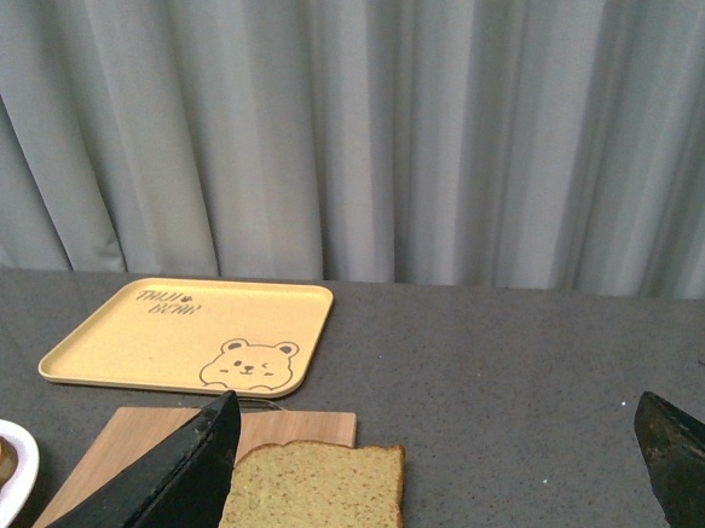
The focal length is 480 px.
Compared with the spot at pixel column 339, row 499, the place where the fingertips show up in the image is higher.
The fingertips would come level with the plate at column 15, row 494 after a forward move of 6.9 inches.
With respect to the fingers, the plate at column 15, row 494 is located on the left.
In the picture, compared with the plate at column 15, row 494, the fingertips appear higher.
